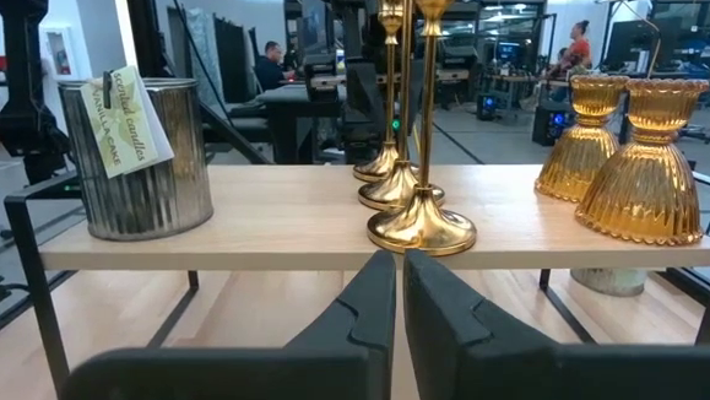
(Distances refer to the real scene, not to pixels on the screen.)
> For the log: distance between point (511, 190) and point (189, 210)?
About 248 millimetres.
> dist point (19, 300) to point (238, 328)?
About 262 millimetres.
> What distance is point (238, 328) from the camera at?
About 394 millimetres.
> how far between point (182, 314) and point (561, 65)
About 4928 millimetres.
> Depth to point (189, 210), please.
About 255 millimetres.
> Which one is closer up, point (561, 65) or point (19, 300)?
Point (19, 300).
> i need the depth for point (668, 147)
About 235 millimetres.
